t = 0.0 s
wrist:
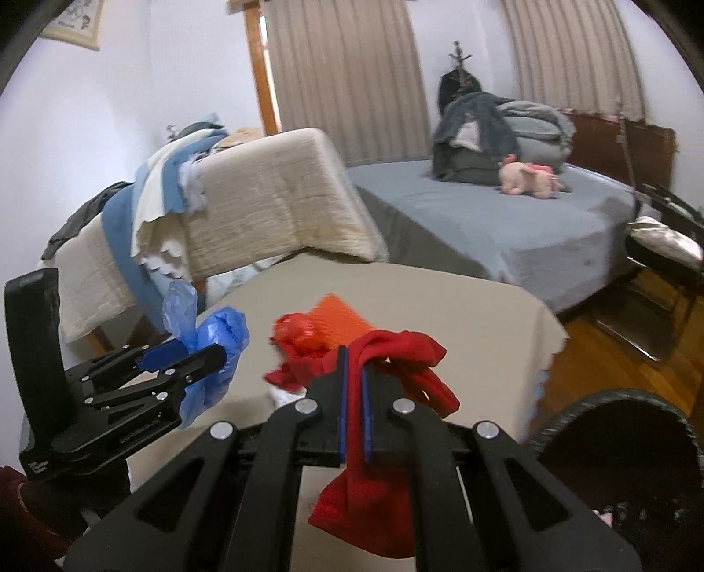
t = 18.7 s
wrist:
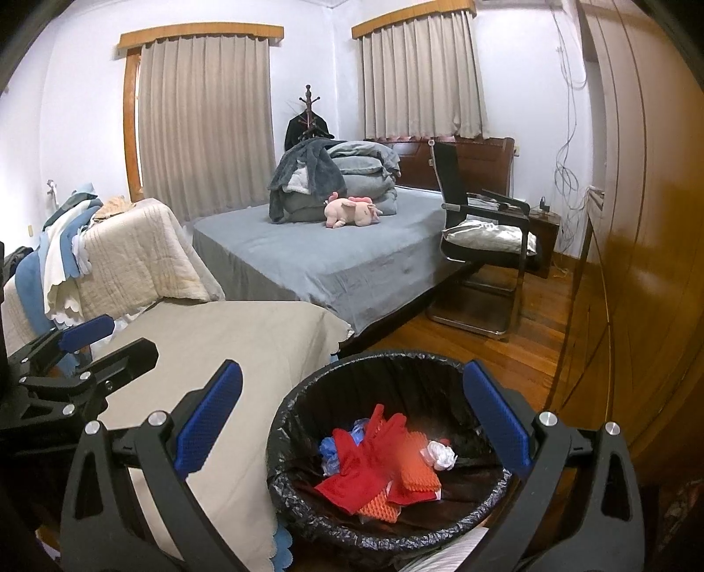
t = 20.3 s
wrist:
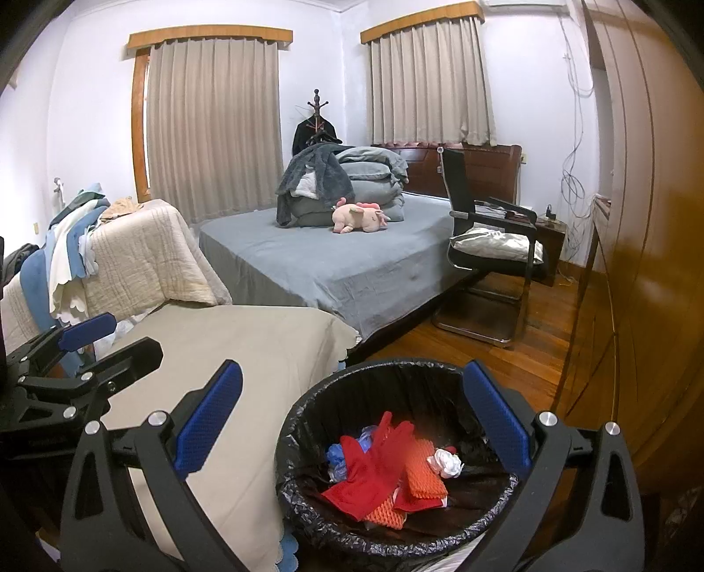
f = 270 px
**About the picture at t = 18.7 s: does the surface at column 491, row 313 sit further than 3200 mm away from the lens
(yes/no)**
No

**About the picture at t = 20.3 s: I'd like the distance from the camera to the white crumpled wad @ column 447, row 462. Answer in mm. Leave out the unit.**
328

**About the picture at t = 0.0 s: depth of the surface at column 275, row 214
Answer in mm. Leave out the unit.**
564

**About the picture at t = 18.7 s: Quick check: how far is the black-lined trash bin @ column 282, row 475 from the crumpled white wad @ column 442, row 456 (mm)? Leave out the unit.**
234

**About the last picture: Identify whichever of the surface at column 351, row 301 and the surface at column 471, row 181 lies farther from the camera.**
surface at column 471, row 181

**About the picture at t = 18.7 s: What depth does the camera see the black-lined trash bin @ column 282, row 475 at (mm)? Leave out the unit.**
254

